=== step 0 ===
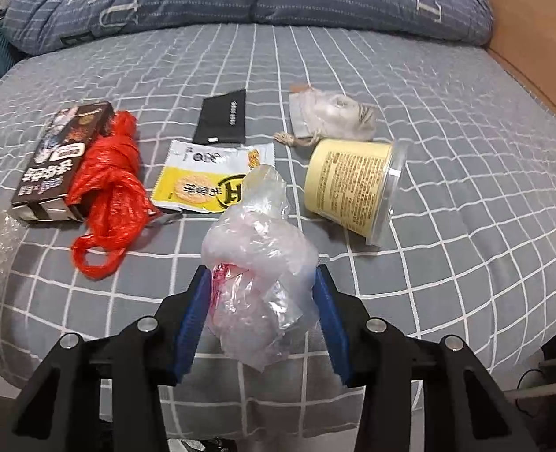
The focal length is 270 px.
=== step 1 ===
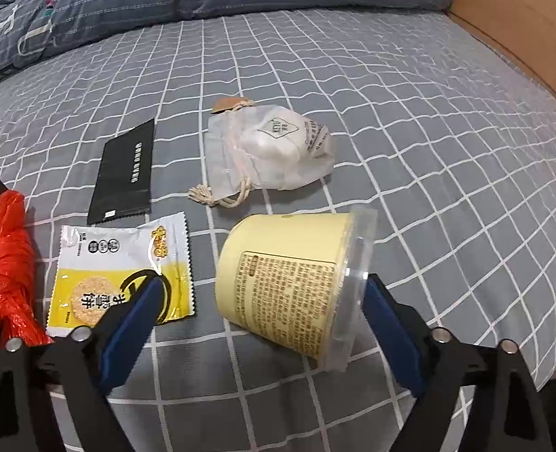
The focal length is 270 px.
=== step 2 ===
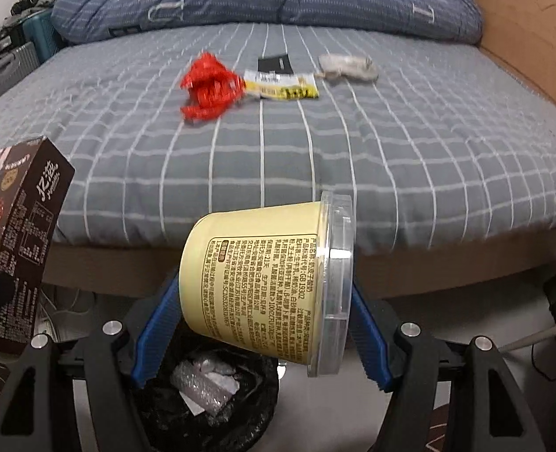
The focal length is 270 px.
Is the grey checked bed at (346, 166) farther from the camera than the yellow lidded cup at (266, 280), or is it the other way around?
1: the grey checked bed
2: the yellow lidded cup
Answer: 1
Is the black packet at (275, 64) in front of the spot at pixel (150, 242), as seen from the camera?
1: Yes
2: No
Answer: 2
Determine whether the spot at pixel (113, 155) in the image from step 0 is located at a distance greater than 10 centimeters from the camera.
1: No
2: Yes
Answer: 2
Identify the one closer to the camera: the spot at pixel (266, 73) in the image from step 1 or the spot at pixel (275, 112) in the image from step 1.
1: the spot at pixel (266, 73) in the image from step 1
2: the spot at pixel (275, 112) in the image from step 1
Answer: 2
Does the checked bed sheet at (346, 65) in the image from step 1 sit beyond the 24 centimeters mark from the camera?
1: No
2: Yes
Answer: 2
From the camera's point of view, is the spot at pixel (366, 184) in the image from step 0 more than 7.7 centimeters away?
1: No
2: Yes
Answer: 2
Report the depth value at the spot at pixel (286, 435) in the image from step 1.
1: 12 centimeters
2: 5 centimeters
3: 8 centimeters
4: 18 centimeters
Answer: 1
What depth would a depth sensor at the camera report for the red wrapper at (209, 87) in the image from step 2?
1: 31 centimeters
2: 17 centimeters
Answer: 1
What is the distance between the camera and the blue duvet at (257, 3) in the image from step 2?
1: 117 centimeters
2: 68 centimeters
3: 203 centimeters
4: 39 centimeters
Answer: 2
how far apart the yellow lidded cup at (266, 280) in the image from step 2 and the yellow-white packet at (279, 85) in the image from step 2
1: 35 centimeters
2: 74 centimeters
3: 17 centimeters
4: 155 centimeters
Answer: 1
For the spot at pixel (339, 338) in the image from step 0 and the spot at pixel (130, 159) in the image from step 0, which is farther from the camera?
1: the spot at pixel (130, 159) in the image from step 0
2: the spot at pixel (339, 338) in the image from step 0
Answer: 1
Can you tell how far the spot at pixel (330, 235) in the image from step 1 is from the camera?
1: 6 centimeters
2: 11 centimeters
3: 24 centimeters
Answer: 2
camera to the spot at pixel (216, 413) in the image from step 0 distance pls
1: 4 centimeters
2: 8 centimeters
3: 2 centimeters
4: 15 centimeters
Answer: 4
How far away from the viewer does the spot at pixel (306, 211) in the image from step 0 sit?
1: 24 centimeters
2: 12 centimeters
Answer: 1
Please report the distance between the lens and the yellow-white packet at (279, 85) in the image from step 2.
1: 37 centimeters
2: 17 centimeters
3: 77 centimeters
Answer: 1
